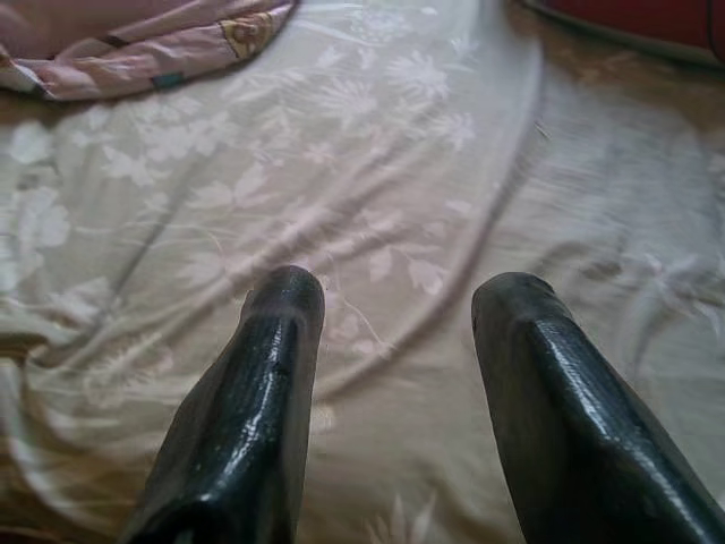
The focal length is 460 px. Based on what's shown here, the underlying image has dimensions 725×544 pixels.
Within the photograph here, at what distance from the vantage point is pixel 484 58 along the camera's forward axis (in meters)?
0.605

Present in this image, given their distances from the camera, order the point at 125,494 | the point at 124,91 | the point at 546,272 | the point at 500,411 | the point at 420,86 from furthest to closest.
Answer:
the point at 420,86 > the point at 124,91 > the point at 546,272 > the point at 125,494 > the point at 500,411

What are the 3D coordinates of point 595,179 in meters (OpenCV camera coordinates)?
(0.257, -0.102, 0.503)

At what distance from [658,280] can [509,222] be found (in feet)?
0.493

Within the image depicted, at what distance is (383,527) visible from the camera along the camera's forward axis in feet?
1.009

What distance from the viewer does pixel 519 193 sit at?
0.473 metres

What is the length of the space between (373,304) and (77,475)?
242 mm

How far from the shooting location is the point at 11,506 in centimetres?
30.8

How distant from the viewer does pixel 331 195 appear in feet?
1.450

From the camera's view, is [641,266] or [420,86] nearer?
[641,266]

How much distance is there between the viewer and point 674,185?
515 mm

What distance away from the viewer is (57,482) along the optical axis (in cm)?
30.5

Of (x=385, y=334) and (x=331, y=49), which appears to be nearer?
(x=385, y=334)

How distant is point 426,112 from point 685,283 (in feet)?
1.058

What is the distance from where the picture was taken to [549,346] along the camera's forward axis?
68 millimetres

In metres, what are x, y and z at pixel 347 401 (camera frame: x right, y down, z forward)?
(-0.012, 0.096, 0.336)

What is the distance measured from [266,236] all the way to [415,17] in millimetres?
437

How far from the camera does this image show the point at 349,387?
0.341 meters

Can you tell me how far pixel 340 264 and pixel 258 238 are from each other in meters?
0.076

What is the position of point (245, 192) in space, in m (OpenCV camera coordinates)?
(-0.112, -0.075, 0.432)

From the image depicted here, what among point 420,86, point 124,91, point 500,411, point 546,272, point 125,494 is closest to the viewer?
point 500,411

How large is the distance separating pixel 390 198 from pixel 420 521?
279mm

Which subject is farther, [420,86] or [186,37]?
[420,86]
